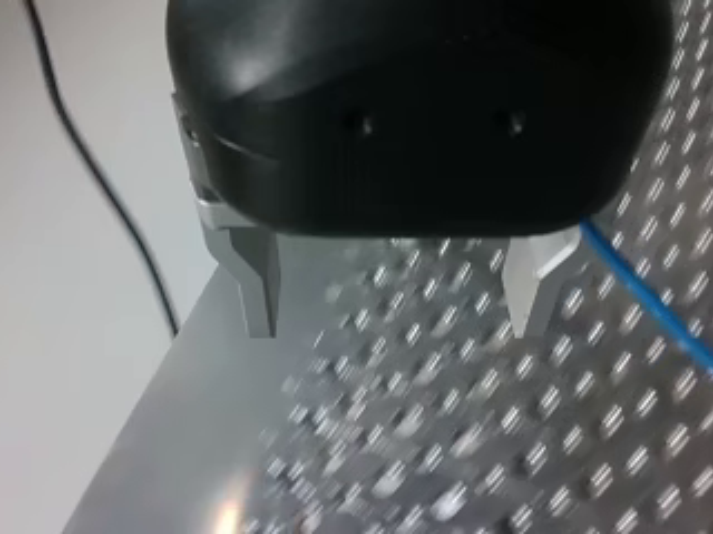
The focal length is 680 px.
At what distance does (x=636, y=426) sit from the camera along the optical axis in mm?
221

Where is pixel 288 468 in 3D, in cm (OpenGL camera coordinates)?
(-2.2, -6.6, -22.1)

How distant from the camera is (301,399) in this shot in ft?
0.768

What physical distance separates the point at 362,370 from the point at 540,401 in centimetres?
6.2

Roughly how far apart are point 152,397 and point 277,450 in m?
0.050

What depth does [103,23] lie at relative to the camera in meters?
0.384

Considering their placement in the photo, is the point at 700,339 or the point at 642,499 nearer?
the point at 642,499

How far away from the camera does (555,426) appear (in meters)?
0.223

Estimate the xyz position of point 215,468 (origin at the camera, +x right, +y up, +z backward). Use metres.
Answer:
(-0.047, -0.067, -0.222)

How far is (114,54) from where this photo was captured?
36.9 cm

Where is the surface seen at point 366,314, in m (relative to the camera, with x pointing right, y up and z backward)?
(0.004, -0.018, -0.252)

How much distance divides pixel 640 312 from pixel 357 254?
106 mm

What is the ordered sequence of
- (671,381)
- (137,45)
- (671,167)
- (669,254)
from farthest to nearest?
(137,45)
(671,167)
(669,254)
(671,381)

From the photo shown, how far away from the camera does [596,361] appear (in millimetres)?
235

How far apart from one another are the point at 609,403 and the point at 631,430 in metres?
0.011

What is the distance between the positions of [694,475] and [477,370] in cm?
7.3

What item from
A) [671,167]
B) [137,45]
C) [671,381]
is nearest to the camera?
[671,381]

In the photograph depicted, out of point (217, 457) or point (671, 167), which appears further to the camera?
point (671, 167)

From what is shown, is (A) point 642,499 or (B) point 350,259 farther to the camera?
(B) point 350,259

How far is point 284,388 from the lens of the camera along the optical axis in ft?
0.778

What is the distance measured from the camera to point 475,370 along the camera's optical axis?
0.775ft

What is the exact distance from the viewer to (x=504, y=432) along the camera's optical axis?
0.732ft
